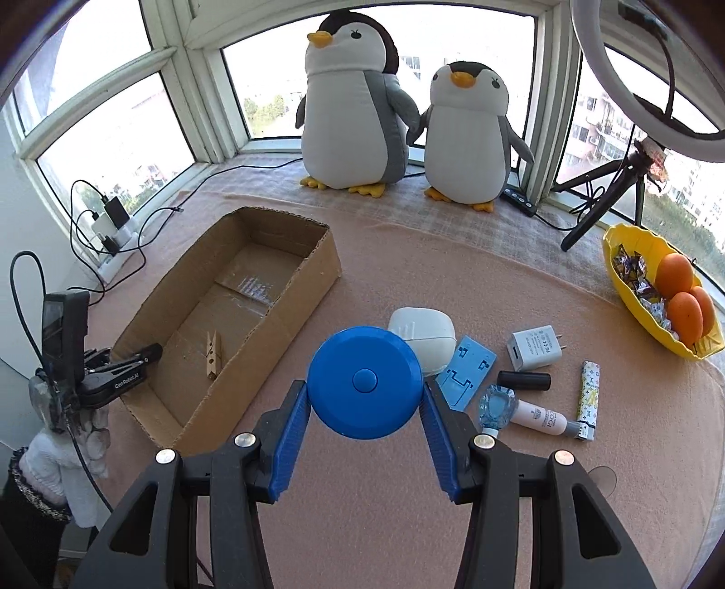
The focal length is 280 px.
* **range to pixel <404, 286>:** 29.8cm
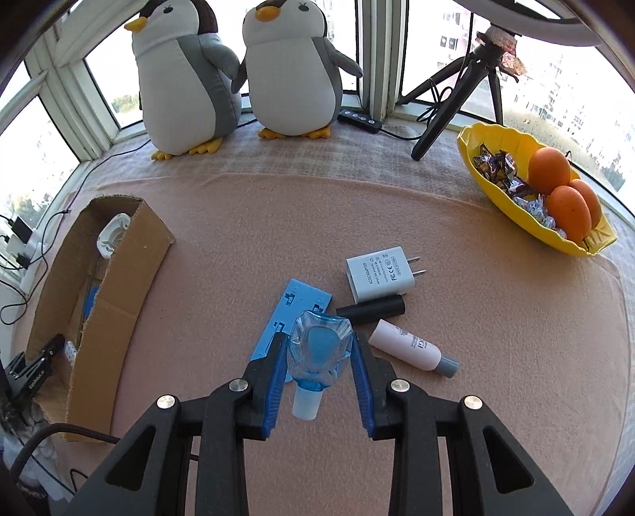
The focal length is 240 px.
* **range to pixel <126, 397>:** 16.4cm
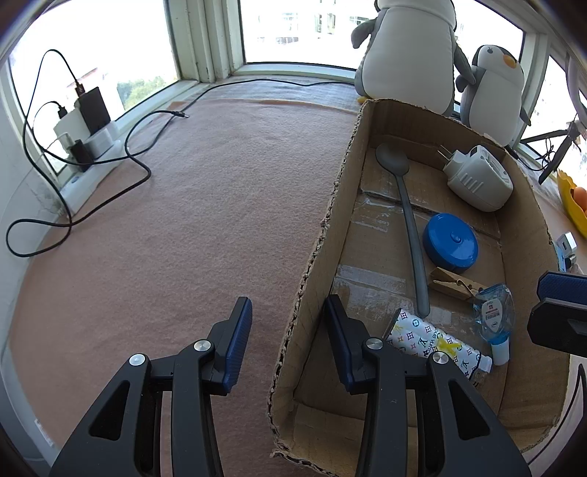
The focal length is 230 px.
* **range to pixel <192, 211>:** 17.8cm
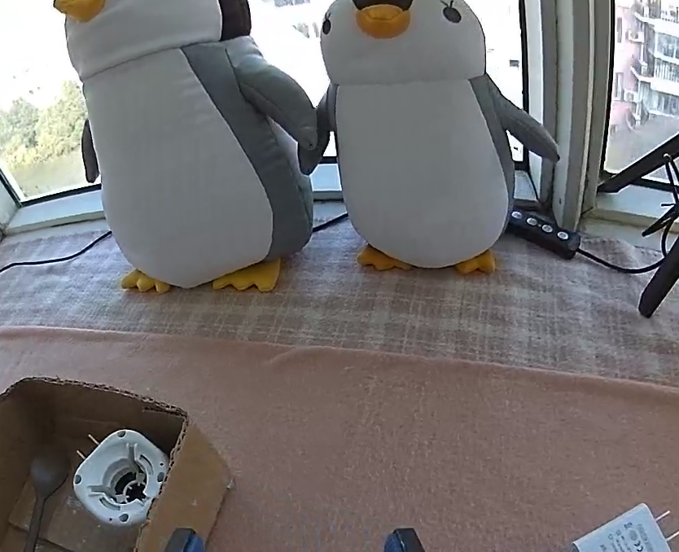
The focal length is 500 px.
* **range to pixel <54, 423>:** 31.0cm
